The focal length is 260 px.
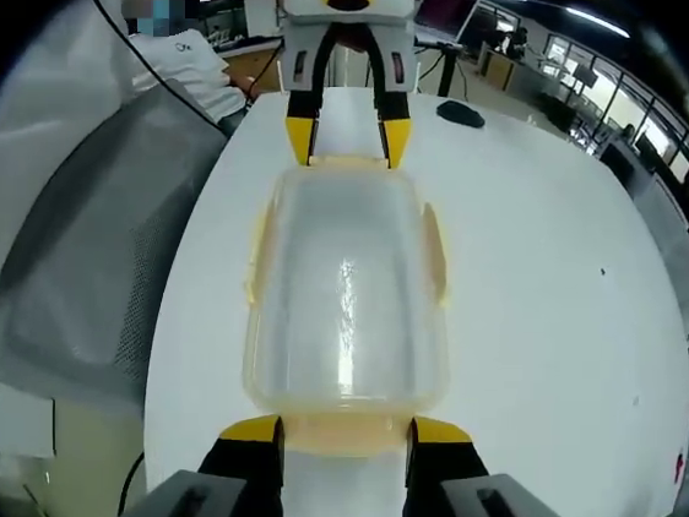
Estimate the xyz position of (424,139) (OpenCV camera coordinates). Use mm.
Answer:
(131, -201, 381)

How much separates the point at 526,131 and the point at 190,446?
83.8 cm

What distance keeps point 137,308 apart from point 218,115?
670 millimetres

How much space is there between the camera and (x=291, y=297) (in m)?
0.209

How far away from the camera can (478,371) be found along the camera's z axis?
18.6 cm

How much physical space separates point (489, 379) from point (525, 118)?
13.478 feet

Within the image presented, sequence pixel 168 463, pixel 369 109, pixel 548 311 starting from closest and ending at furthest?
pixel 168 463 < pixel 548 311 < pixel 369 109

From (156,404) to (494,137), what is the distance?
2.175 feet

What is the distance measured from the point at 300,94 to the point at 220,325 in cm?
20.6

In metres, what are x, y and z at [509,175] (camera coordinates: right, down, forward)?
(0.268, -0.145, 0.347)

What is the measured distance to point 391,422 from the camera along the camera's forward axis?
0.101 metres

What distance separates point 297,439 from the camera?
0.100 metres

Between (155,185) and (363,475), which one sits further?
(155,185)

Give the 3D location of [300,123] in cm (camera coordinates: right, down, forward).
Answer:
(-3.3, -10.9, 18.3)

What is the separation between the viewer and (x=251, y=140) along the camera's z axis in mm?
374

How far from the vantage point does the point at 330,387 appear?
156mm

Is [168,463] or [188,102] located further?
[188,102]

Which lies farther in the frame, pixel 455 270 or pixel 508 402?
pixel 455 270

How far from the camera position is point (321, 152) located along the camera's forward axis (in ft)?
1.132

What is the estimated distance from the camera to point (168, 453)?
13.5 centimetres

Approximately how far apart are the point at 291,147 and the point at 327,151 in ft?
0.186

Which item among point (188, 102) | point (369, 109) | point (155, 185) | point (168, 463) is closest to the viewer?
point (168, 463)

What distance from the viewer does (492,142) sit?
0.405 m
